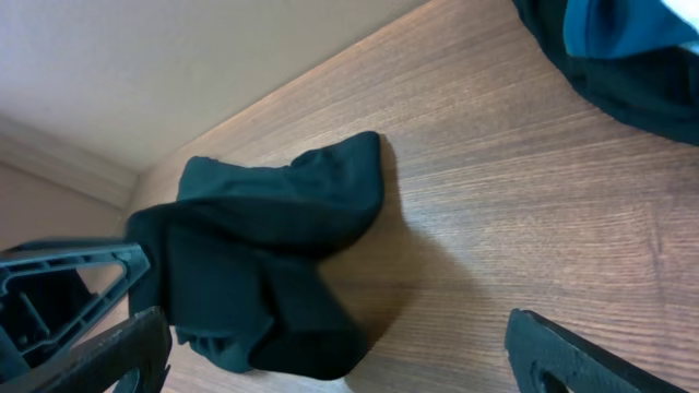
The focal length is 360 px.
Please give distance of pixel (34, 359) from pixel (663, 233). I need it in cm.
approximately 33.4 centimetres
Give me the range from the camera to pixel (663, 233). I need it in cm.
approximately 18.7 centimetres
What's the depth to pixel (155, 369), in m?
approximately 0.087 metres
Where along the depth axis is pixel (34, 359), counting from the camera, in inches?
approximately 7.0 inches
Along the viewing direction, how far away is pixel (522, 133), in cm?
approximately 26.4 centimetres
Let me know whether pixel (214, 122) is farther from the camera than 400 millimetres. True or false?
true
